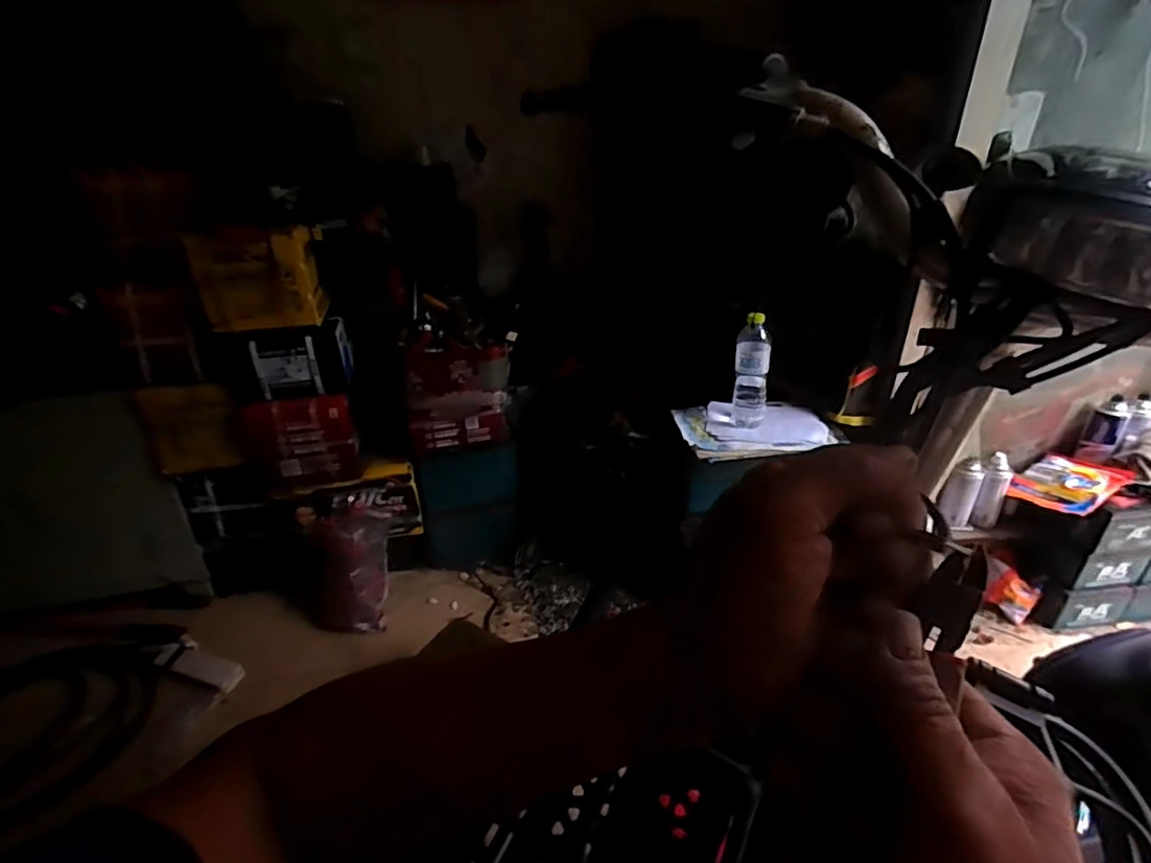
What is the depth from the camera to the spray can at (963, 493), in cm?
121.5
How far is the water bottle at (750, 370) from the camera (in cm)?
113.2
